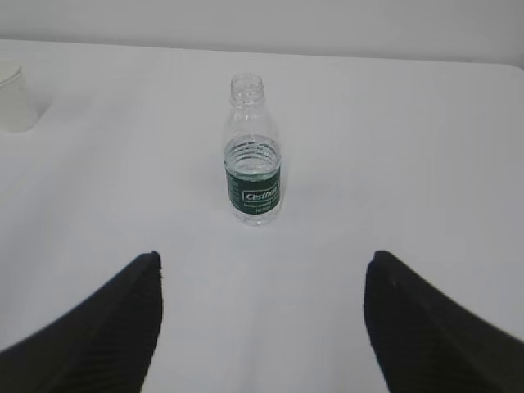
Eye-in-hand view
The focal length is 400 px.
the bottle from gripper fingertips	27.4 cm.
